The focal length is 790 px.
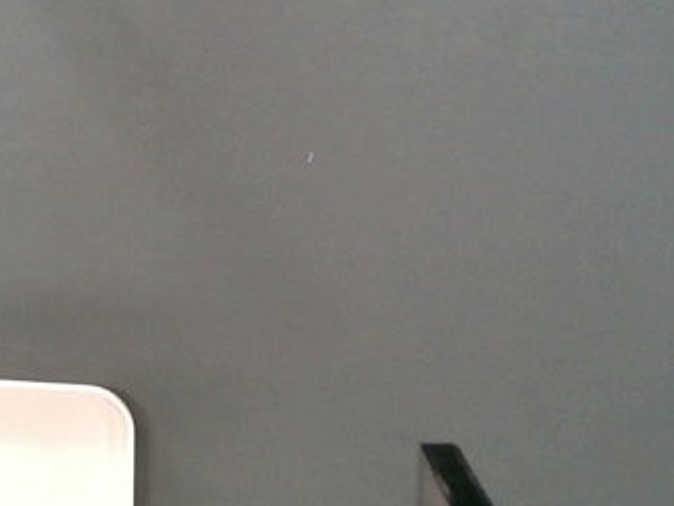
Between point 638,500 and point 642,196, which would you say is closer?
point 642,196

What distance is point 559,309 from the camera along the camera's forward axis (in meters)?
0.601

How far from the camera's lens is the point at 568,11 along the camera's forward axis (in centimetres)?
55.3

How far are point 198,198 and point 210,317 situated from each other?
0.088m

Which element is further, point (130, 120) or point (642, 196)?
point (642, 196)

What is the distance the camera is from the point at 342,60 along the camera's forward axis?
0.544 m

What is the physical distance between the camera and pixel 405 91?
554 mm

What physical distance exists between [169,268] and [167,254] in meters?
0.011

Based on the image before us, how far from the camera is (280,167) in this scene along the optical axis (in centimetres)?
55.6

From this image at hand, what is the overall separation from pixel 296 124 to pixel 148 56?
11.3 centimetres

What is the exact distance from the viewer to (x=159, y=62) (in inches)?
20.91

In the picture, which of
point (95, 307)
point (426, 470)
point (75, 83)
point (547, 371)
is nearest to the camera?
point (426, 470)

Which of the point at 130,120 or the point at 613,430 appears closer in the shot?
the point at 130,120

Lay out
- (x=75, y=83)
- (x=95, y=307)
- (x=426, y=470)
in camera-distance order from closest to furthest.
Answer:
1. (x=426, y=470)
2. (x=75, y=83)
3. (x=95, y=307)

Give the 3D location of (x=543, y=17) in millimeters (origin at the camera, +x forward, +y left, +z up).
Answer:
(552, -140, 162)

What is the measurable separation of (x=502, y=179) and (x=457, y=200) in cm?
3.4

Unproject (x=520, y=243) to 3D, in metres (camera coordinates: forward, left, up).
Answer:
(0.587, -0.128, 0.008)

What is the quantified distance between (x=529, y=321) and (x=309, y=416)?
0.569 ft

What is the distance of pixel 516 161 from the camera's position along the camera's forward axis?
1.880 ft

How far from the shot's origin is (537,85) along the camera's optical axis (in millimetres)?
562

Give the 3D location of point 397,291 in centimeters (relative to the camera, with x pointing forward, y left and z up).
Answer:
(58.5, -4.2, -2.6)

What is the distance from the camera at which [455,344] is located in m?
0.599

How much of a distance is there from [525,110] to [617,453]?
26.5 centimetres
